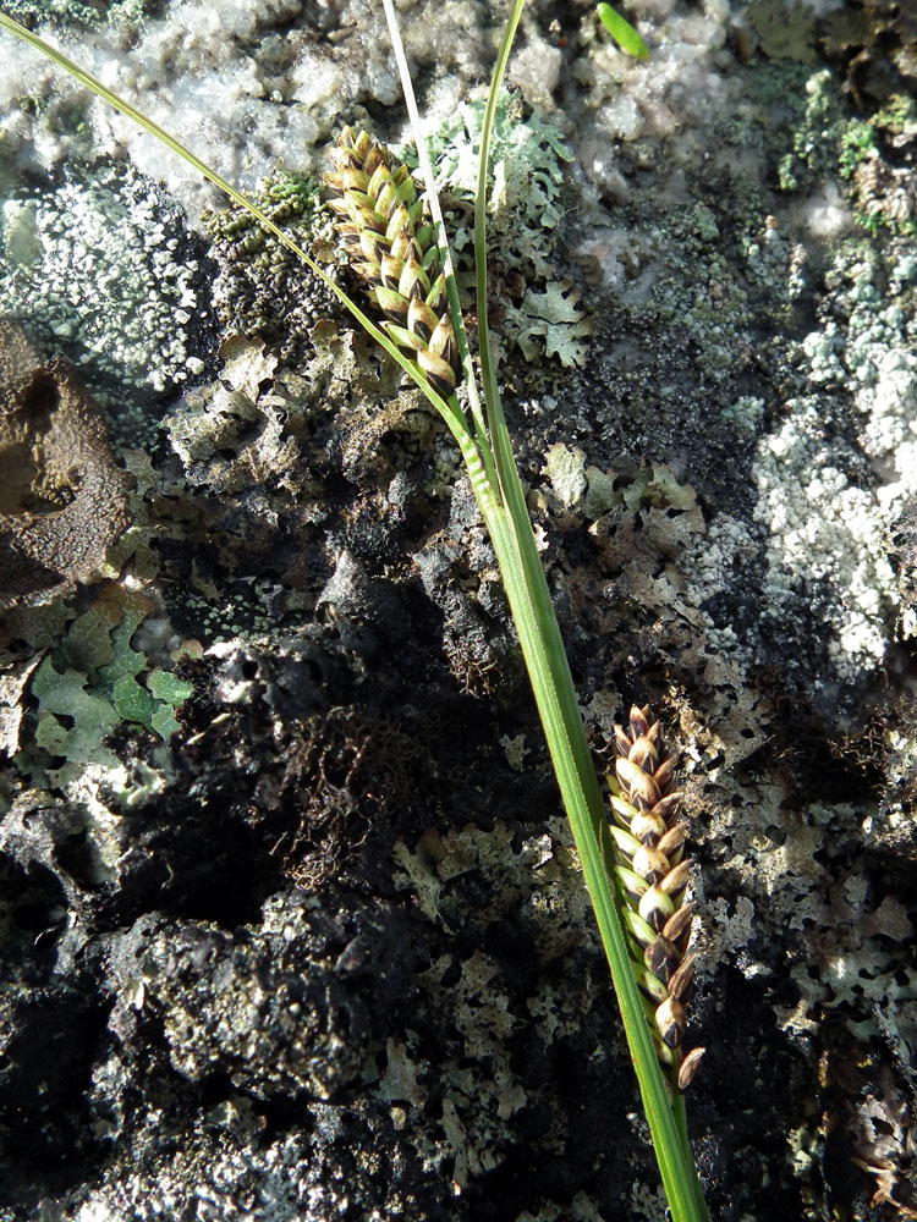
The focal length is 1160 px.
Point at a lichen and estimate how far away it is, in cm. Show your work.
Position in the image: (517, 221)
Opposite edges: (481, 102), (566, 365)
Span in the image = √((566 − 481)² + (365 − 102)²) = 276 px
Physical span ≈ 1.7 cm
Depth = focal length × physical span / span in the image = 1160 × 1.7 / 276 = 7.1 cm
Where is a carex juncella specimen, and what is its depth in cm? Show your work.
Position in the image: (653, 885)
Opposite edges: (635, 705), (679, 1086)
Span in the image = √((679 − 635)² + (1086 − 705)²) = 384 px
Physical span ≈ 1.8 cm
Depth = focal length × physical span / span in the image = 1160 × 1.8 / 384 = 5.4 cm
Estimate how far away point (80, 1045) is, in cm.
5.7
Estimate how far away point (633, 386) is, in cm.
7.2
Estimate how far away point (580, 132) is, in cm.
7.7
